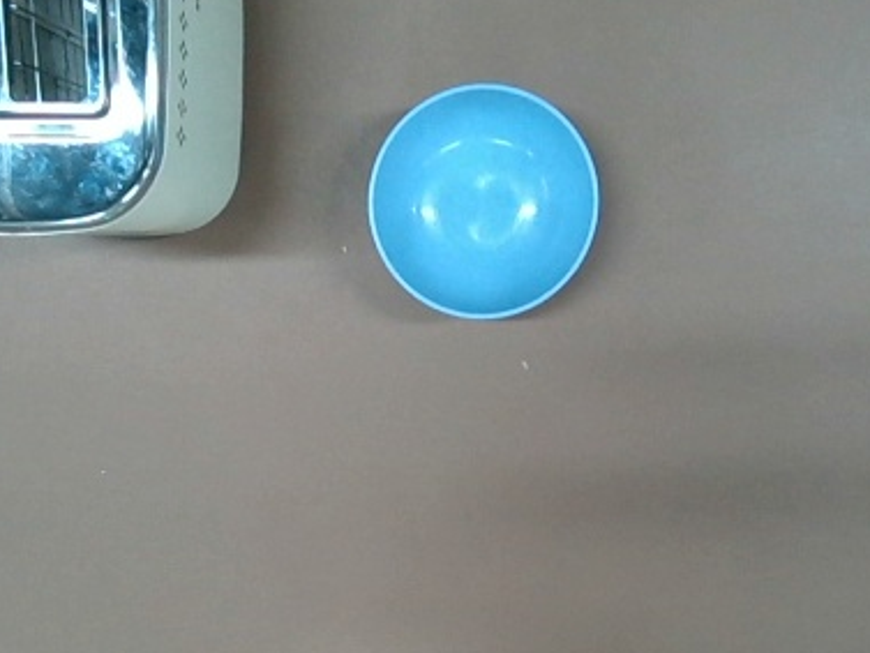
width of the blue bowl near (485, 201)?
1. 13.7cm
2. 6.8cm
1.
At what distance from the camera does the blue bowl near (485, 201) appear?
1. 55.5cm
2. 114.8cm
1.
